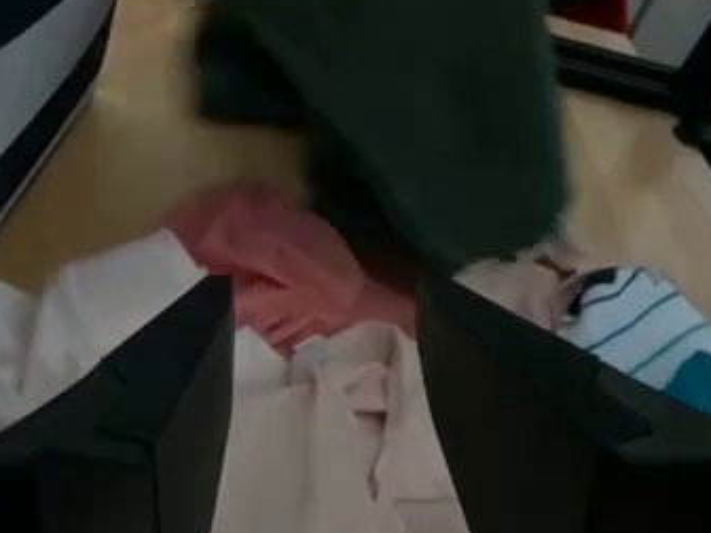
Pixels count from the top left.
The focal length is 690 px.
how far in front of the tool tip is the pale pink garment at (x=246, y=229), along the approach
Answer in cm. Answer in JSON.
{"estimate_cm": 24.0}
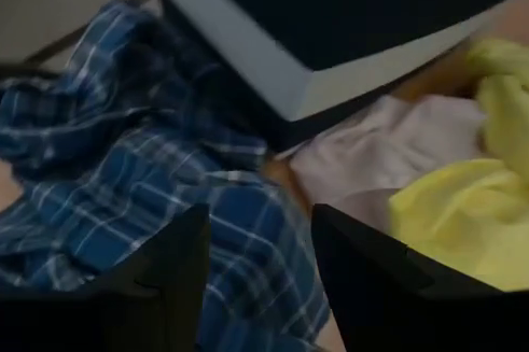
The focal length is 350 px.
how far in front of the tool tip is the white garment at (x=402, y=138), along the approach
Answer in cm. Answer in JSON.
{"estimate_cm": 23.0}
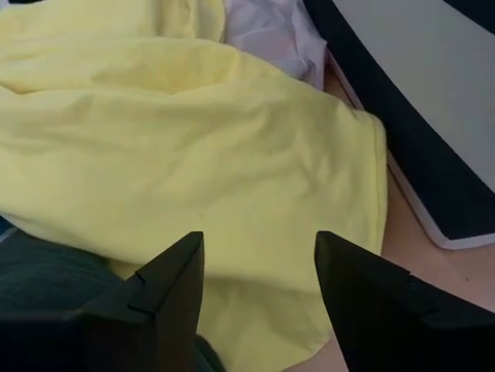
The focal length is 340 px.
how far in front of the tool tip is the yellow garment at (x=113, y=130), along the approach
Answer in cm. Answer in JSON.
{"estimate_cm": 12.9}
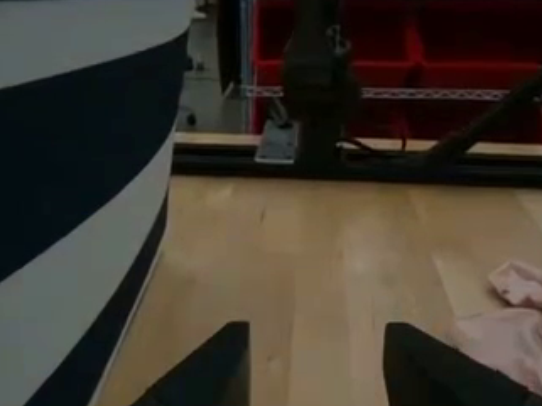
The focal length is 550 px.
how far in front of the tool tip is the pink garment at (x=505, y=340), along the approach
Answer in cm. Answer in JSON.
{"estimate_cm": 26.8}
